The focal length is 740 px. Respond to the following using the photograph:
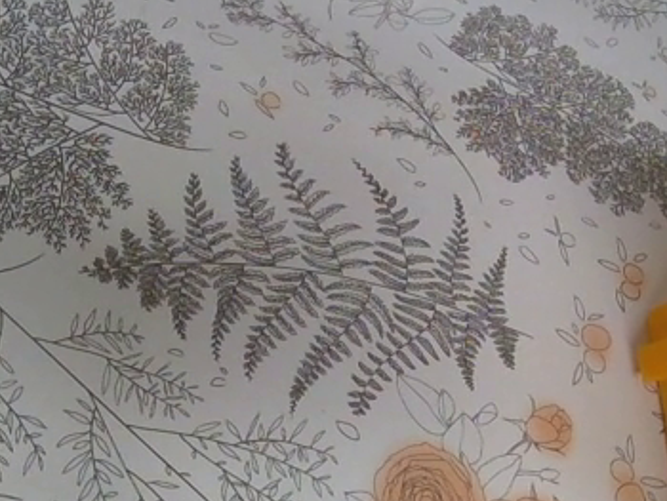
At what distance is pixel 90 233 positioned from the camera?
24.8cm

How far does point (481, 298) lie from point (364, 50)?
0.12 m

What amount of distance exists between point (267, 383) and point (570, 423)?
11.5 centimetres

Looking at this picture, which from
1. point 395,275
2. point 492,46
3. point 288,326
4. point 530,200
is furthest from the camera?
point 492,46

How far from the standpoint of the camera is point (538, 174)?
1.046 ft

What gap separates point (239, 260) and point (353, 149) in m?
0.07

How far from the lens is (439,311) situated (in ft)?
0.91

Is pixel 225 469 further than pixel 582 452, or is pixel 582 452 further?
pixel 582 452

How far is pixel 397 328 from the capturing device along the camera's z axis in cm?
26.9

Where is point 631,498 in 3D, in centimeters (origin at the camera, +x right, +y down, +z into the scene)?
(10.9, 9.0, 27.0)

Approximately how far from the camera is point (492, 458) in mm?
260

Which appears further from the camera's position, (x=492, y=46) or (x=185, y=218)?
(x=492, y=46)

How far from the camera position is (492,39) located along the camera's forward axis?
34.3 centimetres

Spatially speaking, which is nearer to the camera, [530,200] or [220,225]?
[220,225]

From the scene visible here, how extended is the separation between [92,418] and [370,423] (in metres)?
0.09

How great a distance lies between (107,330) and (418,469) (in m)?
0.11

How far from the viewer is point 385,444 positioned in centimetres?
24.9

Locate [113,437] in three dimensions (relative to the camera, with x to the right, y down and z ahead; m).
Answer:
(-0.068, 0.058, 0.223)

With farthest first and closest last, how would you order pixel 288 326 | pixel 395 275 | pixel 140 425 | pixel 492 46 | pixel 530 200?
pixel 492 46 > pixel 530 200 > pixel 395 275 > pixel 288 326 > pixel 140 425

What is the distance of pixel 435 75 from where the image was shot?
324 mm

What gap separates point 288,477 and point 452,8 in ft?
0.73

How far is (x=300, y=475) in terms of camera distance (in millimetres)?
236

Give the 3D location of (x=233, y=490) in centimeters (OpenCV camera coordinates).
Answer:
(-3.2, 7.6, 22.8)
